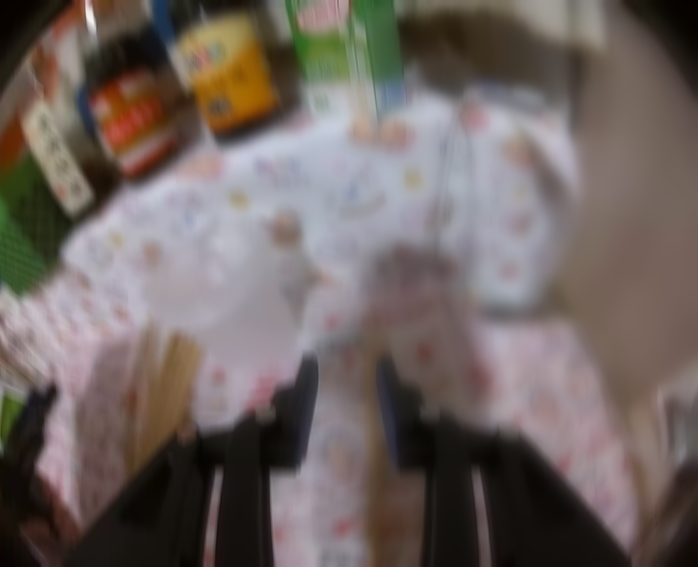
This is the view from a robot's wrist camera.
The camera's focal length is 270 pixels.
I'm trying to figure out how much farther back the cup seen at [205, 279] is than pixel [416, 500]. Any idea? 53 mm
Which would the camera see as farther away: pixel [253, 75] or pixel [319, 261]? pixel [319, 261]
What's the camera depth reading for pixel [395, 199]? 196 mm
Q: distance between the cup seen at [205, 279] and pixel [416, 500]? 213 mm
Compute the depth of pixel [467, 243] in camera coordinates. 228 mm
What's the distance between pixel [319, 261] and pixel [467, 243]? 139 mm
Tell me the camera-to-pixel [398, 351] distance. 202 mm
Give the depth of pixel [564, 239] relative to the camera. 193 mm
